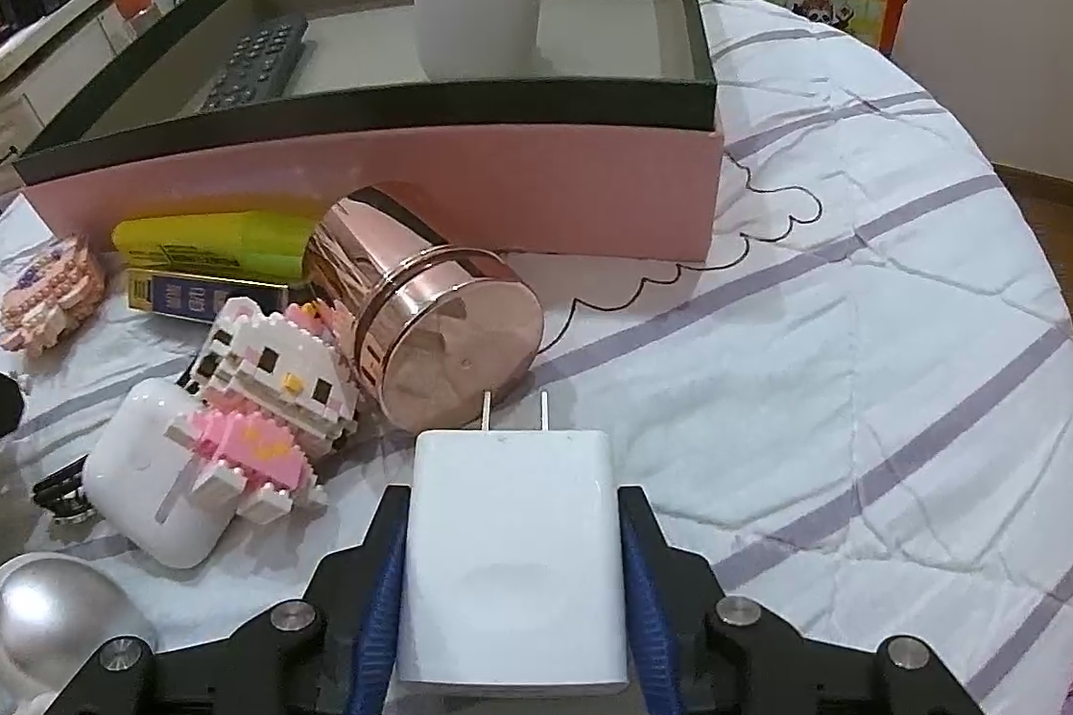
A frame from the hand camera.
breadth of the white charger at x=512, y=559 ... 4 cm
the rose-gold cylinder aperture needed ... 4 cm
the rose-gold cylinder estimated length ... 6 cm
straight-line distance the rose-gold cylinder at x=438, y=324 to the white charger at x=512, y=559 ... 5 cm
the white charger at x=512, y=559 range from camera ... 10 cm
